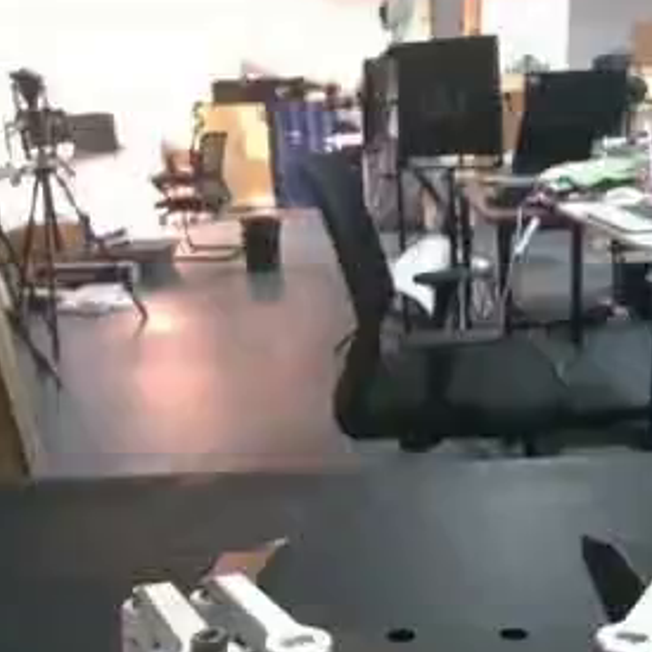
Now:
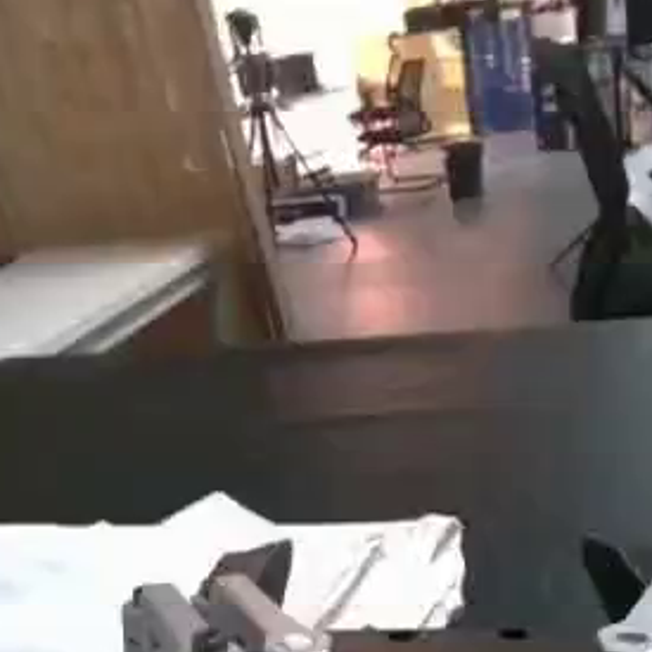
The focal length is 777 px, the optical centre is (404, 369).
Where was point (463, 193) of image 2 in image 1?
[259, 268]
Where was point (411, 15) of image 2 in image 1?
[218, 86]
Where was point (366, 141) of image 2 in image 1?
[166, 206]
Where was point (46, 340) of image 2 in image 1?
out of view
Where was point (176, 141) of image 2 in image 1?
out of view
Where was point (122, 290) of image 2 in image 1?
out of view
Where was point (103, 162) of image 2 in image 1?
out of view
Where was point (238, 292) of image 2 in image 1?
out of view
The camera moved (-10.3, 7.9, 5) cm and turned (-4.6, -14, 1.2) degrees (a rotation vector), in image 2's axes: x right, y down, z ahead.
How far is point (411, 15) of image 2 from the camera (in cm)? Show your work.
Same point in image 1: (218, 86)
Lens distortion: small
With the camera's turn undone = (218, 86) rotated by (4.6, 14, -1.2) degrees = (402, 24)
Parallax in x = 402 - 411 = -9 px, too small to triangulate
Depth by eye ≈ 609.5 cm
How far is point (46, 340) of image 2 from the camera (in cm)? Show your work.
Same point in image 1: out of view, so can't triangulate
Depth by eye ≈ 93.2 cm
